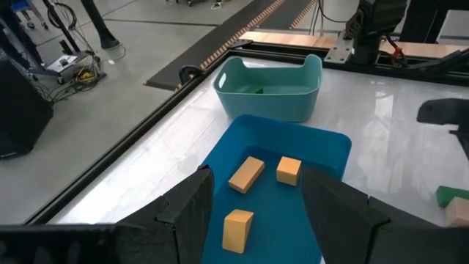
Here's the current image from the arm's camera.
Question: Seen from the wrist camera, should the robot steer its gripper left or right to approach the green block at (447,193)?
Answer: right

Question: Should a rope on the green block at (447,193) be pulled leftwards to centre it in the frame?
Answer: yes

